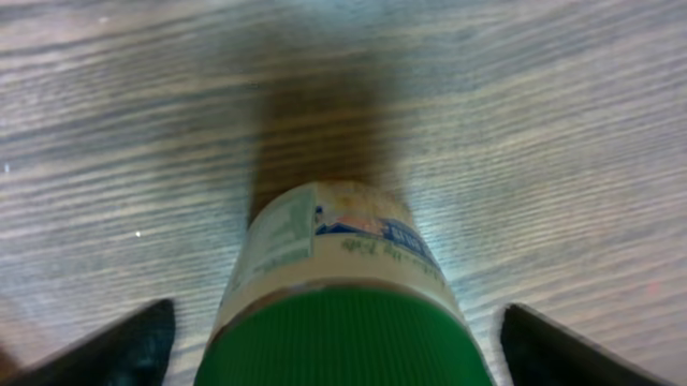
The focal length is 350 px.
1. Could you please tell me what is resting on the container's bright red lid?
Actually, the lid is green, and nothing is visibly resting on it.
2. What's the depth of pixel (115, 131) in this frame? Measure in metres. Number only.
0.114
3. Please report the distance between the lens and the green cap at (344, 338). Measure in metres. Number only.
0.061
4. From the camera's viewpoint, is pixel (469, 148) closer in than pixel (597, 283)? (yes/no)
yes
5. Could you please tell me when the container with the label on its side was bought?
I'm sorry, but the photo can't show when the container was bought.
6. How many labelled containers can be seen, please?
Just one, thank you.
